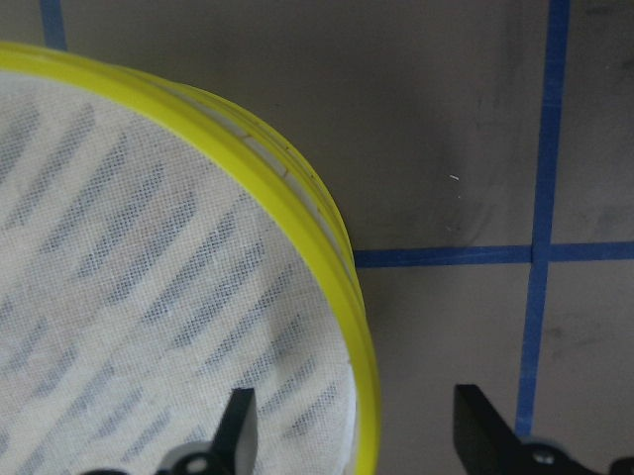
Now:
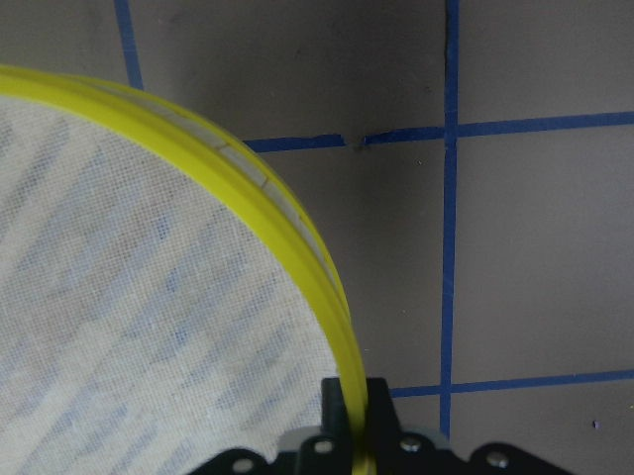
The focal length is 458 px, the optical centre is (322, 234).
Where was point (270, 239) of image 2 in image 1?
moved
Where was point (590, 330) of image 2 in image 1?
out of view
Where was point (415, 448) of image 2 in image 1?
on the gripper
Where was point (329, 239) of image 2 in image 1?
out of view
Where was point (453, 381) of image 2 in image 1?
out of view
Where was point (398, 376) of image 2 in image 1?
out of view
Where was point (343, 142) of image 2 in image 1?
out of view
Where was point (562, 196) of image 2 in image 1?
out of view
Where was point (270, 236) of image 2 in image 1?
moved
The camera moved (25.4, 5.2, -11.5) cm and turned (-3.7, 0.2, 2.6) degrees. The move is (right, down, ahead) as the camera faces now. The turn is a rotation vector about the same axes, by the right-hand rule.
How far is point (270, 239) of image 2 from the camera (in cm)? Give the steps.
Match in image 1: it moved, so can't triangulate
Depth by eye ≈ 11.8 cm
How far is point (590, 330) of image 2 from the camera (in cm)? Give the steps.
Match in image 1: out of view, so can't triangulate
Depth by eye ≈ 41.7 cm
